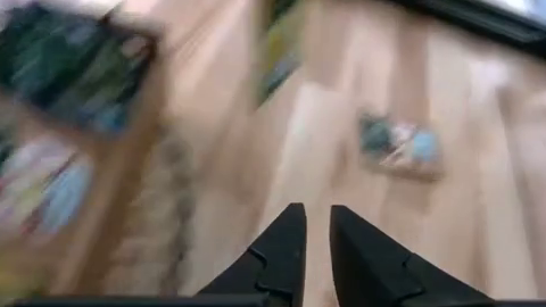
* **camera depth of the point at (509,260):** 28.1 cm
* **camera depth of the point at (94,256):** 18.9 cm
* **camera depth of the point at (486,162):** 34.1 cm
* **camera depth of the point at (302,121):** 32.2 cm
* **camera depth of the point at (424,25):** 46.4 cm
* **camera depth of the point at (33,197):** 17.9 cm
